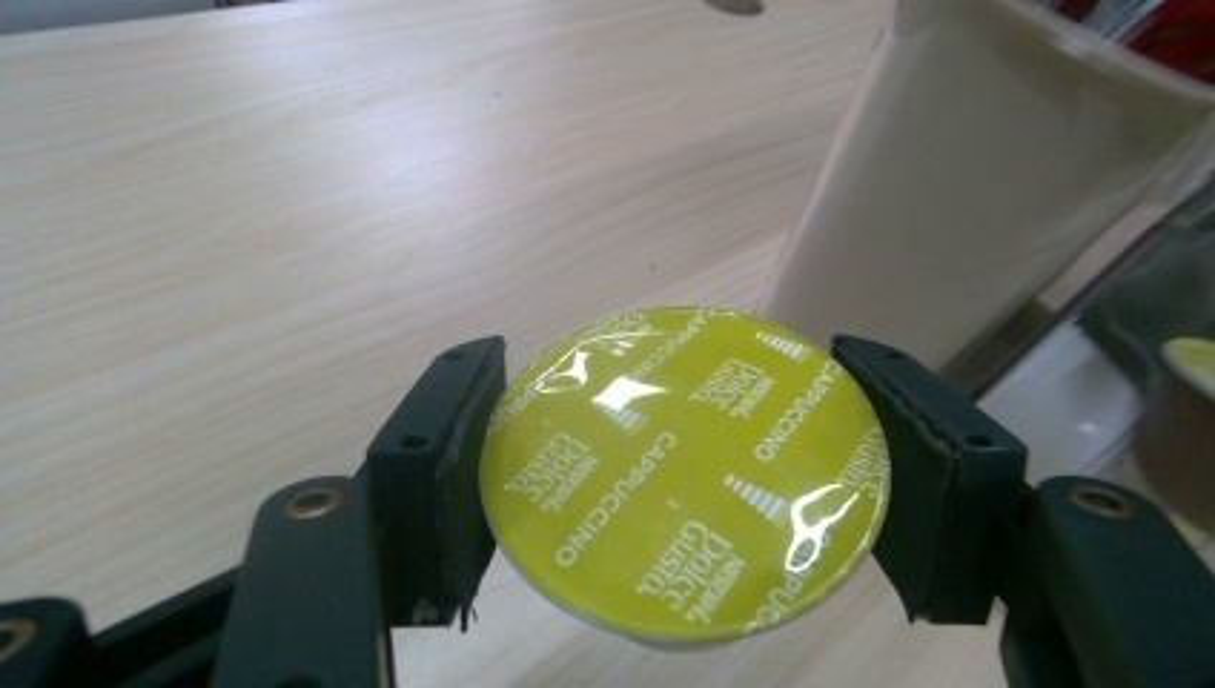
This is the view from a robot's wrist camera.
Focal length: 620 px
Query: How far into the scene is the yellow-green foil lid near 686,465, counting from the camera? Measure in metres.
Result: roughly 0.074 metres
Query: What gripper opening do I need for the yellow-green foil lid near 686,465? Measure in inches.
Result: roughly 2.0 inches
